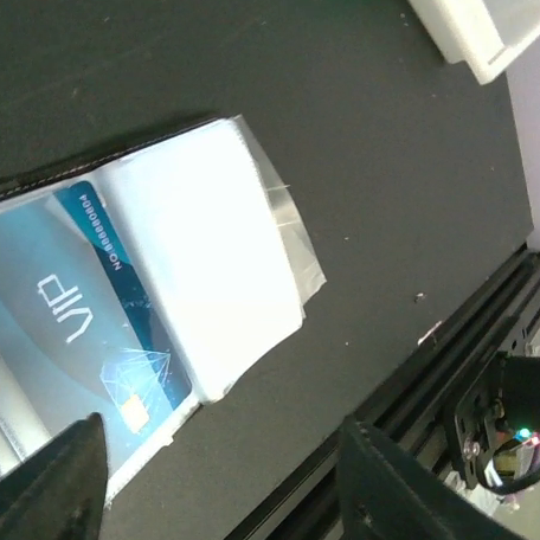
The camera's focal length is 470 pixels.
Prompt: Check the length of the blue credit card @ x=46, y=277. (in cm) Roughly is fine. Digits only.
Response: 8

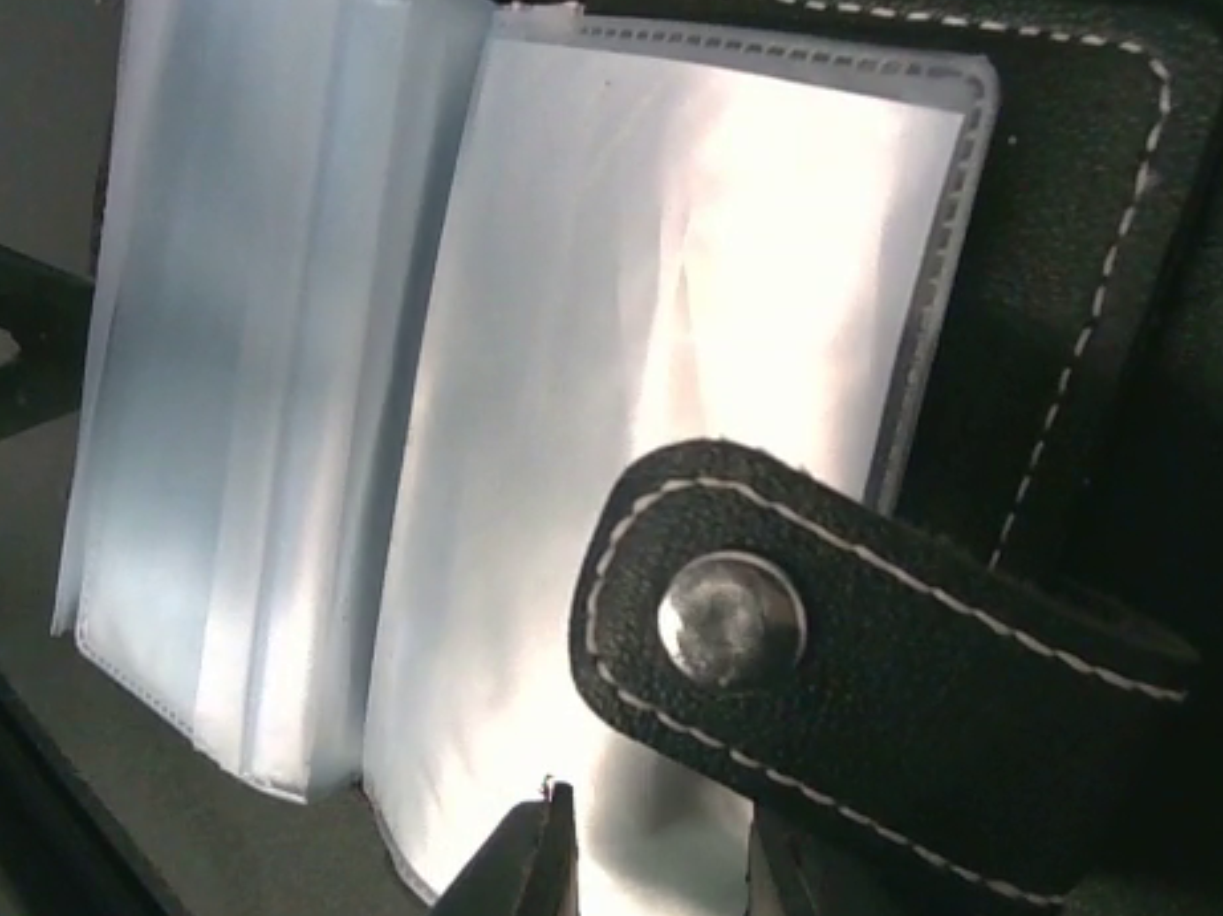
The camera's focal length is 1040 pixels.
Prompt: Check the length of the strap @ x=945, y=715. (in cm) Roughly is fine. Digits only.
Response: 4

